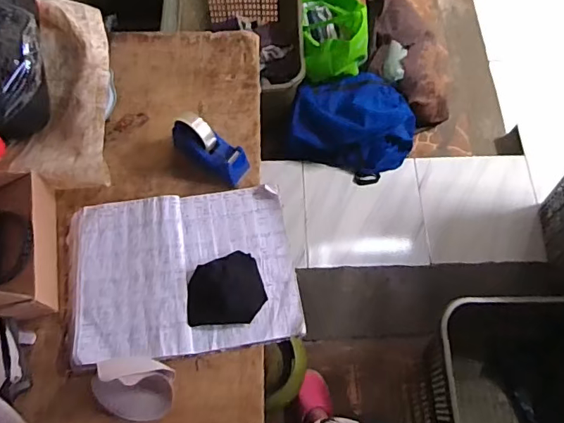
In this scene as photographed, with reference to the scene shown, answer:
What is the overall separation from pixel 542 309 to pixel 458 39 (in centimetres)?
123.7

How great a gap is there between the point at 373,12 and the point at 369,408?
132.1cm

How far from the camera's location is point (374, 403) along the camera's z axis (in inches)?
55.06

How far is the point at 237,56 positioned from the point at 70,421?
0.816 metres

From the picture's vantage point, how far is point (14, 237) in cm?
86.3

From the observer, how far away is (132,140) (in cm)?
101.7

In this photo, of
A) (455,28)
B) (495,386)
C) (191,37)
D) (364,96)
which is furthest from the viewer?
(455,28)

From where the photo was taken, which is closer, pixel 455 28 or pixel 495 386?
pixel 495 386

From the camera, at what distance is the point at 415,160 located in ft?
5.536

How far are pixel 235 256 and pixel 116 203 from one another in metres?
0.265

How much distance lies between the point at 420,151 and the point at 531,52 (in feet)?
2.265

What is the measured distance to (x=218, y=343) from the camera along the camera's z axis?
85.5 cm

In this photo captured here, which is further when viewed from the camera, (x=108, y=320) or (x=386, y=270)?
(x=386, y=270)

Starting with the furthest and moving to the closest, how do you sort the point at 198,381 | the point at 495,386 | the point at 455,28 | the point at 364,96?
1. the point at 455,28
2. the point at 364,96
3. the point at 495,386
4. the point at 198,381

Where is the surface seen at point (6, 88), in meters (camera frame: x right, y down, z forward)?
(-0.449, -0.201, 0.773)

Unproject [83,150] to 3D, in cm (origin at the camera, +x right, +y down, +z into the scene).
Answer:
(-37.5, -11.4, 89.4)

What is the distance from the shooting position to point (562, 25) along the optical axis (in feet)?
6.579

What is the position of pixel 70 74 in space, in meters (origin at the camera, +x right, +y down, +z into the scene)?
(-0.425, -0.274, 0.950)

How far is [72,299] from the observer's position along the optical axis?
0.891 metres

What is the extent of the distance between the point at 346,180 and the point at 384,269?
347 mm

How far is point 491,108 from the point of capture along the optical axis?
73.80 inches

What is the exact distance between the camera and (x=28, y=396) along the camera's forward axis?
2.791ft

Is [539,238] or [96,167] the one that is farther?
[539,238]
